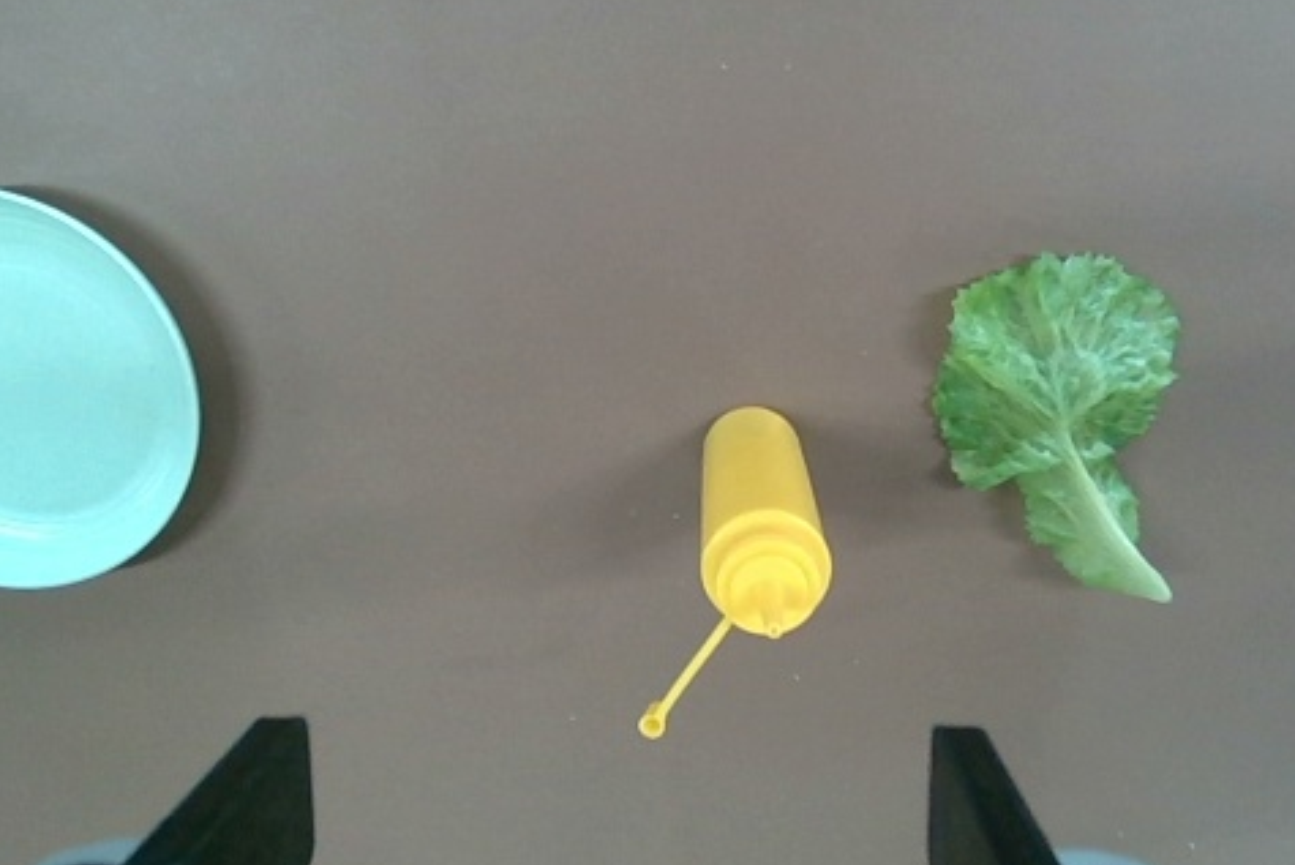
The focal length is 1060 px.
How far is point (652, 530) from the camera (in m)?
0.532
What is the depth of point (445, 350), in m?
0.509
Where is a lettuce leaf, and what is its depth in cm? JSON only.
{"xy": [1059, 402], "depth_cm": 48.9}
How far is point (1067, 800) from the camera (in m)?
0.572
